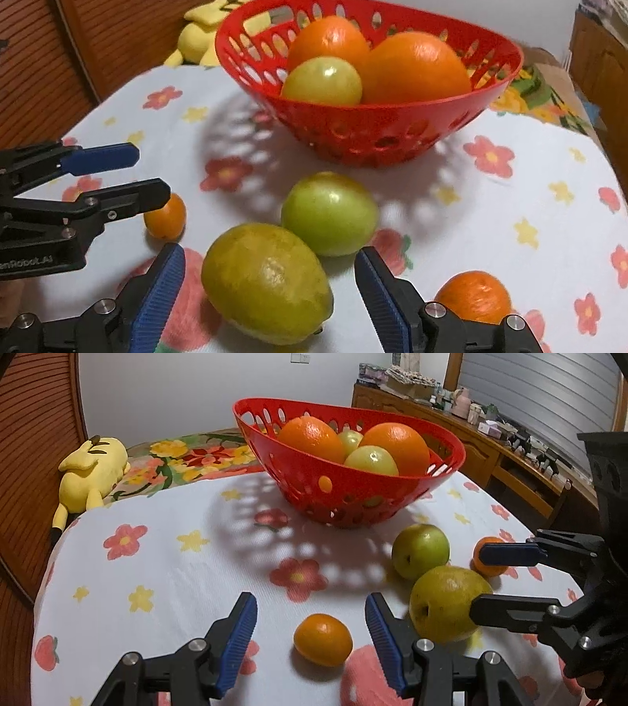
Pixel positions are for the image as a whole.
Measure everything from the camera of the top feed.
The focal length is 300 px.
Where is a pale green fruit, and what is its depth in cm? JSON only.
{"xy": [322, 81], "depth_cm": 17.6}
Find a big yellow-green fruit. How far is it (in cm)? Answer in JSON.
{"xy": [266, 290], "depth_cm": 11.9}
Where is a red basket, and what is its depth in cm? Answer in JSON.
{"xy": [380, 134], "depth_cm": 15.6}
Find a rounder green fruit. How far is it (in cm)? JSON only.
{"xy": [329, 214], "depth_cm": 15.1}
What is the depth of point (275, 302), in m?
0.117
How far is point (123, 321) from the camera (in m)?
0.070
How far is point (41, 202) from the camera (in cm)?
11.9
